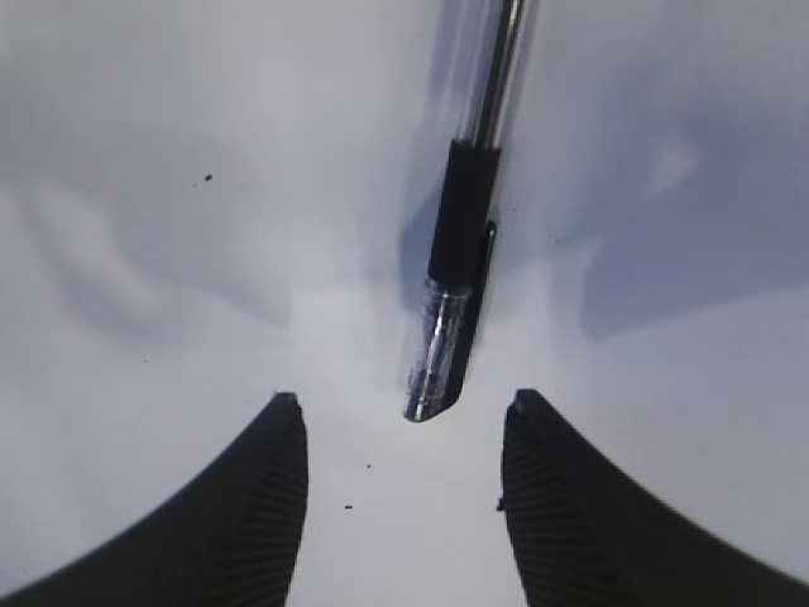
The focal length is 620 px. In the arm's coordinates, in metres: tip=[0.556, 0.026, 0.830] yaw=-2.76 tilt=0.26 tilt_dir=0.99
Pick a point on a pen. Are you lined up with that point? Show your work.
Pen: pixel (458, 253)
Spot straight below the gripper: (422, 331)
Gap right in the image ≈ 0.007 m
Gap up in the image ≈ 0.021 m
Image right, in the arm's axes = (cos(yaw), sin(yaw)) = (cos(-2.76), sin(-2.76)) = (-0.928, -0.372)
Image up, in the arm's axes = (-sin(yaw), cos(yaw)) = (0.372, -0.928)
Move = gap right × image right + gap up × image up = 0.007 × (-0.928, -0.372) + 0.021 × (0.372, -0.928) = (0.001, -0.022) m
Target = tip + move = (0.556, 0.026) + (0.001, -0.022) = (0.557, 0.004) m
Length of the move = √(0.001² + (-0.022)²) = 0.022 m
Lined up (within 0.02 m)? 0.022 ≥ 0.02, so no
